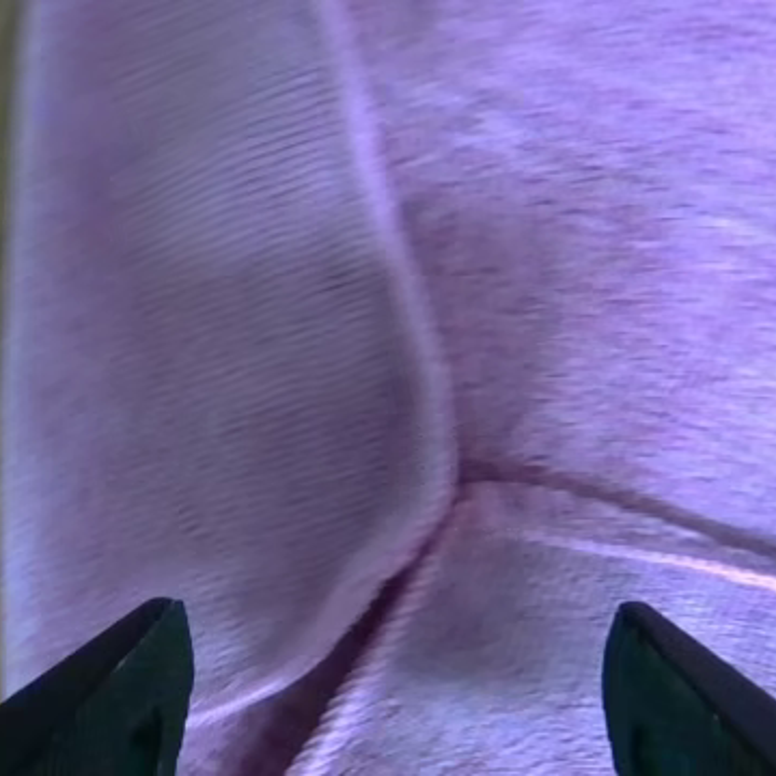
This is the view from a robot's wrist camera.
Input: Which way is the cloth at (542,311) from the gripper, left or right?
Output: right
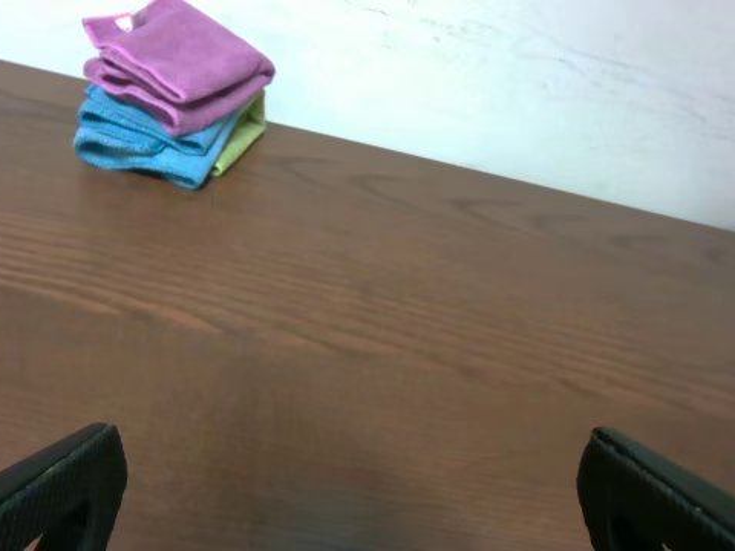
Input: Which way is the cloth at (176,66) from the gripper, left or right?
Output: left
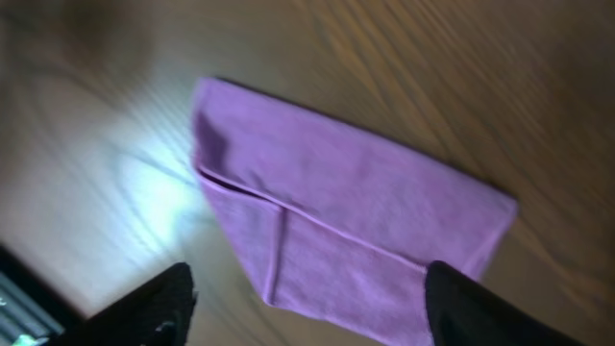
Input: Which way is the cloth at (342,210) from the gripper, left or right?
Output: right
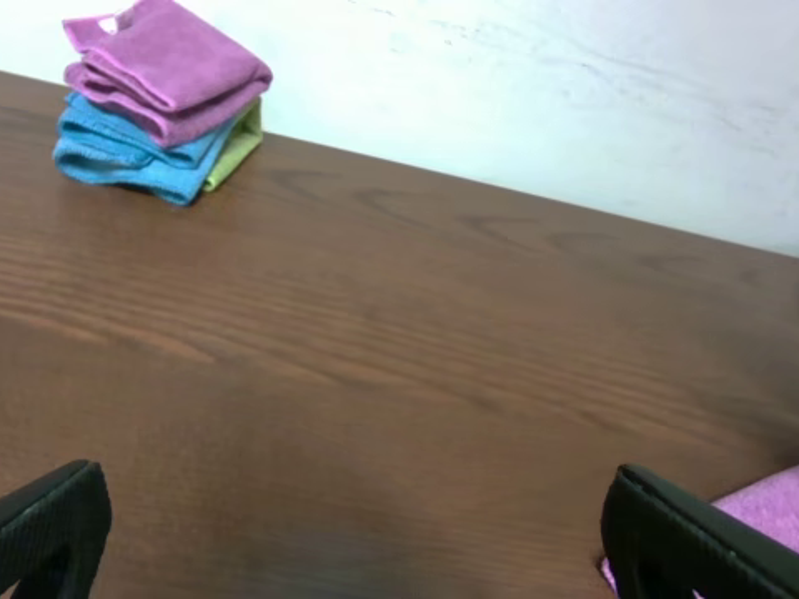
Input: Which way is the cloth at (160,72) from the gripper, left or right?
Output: left
